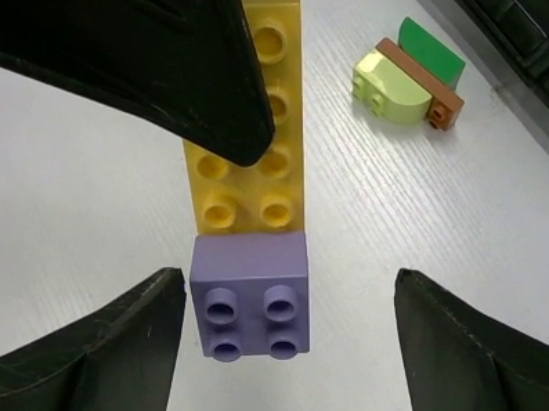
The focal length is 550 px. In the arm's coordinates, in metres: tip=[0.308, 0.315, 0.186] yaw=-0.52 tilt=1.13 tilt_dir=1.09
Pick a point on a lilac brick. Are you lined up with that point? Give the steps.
Lilac brick: at (246, 276)
Going straight down, the gripper lands at: (287, 280)
Error right in the image ~ -0.009 m
Error up in the image ~ -0.001 m
Image right, in the arm's axes = (cos(yaw), sin(yaw)) = (cos(-0.52), sin(-0.52)) = (0.868, -0.497)
Image up, in the arm's axes = (-sin(yaw), cos(yaw)) = (0.497, 0.868)
Move = error right * image right + error up * image up = -0.009 * (0.868, -0.497) + (-0.001) * (0.497, 0.868) = (-0.008, 0.004) m
Target = tip + move = (0.308, 0.315) + (-0.008, 0.004) = (0.300, 0.319) m
Length of the move = sqrt((-0.008)**2 + 0.004**2) = 0.009 m
Lined up (within 0.02 m)? 0.009 < 0.02, so yes
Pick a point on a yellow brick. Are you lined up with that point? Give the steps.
Yellow brick: at (238, 199)
Going straight down, the gripper lands at: (287, 280)
Error right in the image ~ -0.012 m
Error up in the image ~ 0.021 m
Image right, in the arm's axes = (cos(yaw), sin(yaw)) = (cos(-0.52), sin(-0.52)) = (0.868, -0.497)
Image up, in the arm's axes = (-sin(yaw), cos(yaw)) = (0.497, 0.868)
Move = error right * image right + error up * image up = -0.012 * (0.868, -0.497) + 0.021 * (0.497, 0.868) = (0.000, 0.024) m
Target = tip + move = (0.308, 0.315) + (0.000, 0.024) = (0.308, 0.339) m
Length of the move = sqrt(0.000**2 + 0.024**2) = 0.024 m
Lined up (within 0.02 m)? 0.024 >= 0.02, so no
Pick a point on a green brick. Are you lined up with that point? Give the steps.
Green brick: at (447, 67)
Going straight down, the gripper lands at: (287, 280)
Error right in the image ~ 0.081 m
Error up in the image ~ 0.146 m
Image right, in the arm's axes = (cos(yaw), sin(yaw)) = (cos(-0.52), sin(-0.52)) = (0.868, -0.497)
Image up, in the arm's axes = (-sin(yaw), cos(yaw)) = (0.497, 0.868)
Move = error right * image right + error up * image up = 0.081 * (0.868, -0.497) + 0.146 * (0.497, 0.868) = (0.143, 0.086) m
Target = tip + move = (0.308, 0.315) + (0.143, 0.086) = (0.451, 0.401) m
Length of the move = sqrt(0.143**2 + 0.086**2) = 0.167 m
Lined up (within 0.02 m)? 0.167 >= 0.02, so no
